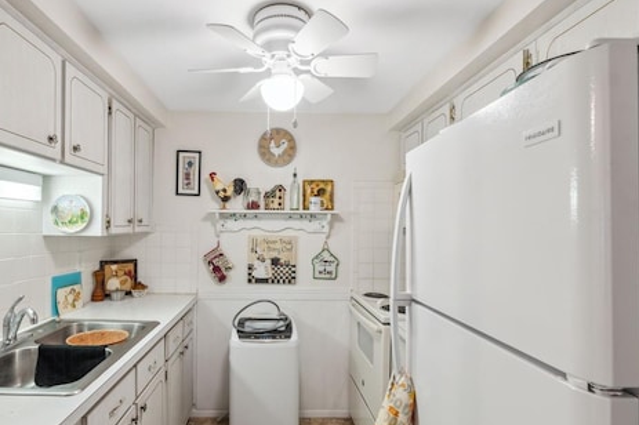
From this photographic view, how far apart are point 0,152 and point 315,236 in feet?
6.84

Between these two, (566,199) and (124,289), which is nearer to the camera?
(566,199)

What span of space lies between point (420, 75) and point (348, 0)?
0.92 m

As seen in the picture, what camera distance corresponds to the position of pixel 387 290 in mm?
3016

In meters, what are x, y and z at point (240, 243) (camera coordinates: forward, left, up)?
(2.90, 0.63, -0.25)

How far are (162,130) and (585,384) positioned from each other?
2926mm

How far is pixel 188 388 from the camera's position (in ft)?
8.44

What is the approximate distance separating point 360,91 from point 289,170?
0.80m

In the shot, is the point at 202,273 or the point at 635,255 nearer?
the point at 635,255

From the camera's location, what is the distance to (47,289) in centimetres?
191

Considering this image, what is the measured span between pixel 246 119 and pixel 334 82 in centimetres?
86

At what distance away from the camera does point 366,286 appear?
118 inches

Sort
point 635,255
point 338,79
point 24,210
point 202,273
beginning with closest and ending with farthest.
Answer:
point 635,255 → point 24,210 → point 338,79 → point 202,273

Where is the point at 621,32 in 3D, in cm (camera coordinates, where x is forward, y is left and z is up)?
(121, -85, 51)

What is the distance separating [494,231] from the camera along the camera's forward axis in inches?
32.6

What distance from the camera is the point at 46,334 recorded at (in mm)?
1665

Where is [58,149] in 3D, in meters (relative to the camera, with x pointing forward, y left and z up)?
(1.49, 1.10, 0.26)

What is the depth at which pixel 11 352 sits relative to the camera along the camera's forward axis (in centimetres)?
140

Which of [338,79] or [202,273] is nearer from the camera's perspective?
[338,79]

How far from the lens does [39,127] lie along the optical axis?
134cm

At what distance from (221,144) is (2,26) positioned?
1790mm

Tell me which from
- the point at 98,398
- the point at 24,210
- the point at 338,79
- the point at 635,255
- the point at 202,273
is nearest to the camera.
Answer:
the point at 635,255

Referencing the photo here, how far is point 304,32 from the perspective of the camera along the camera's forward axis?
1.34 meters
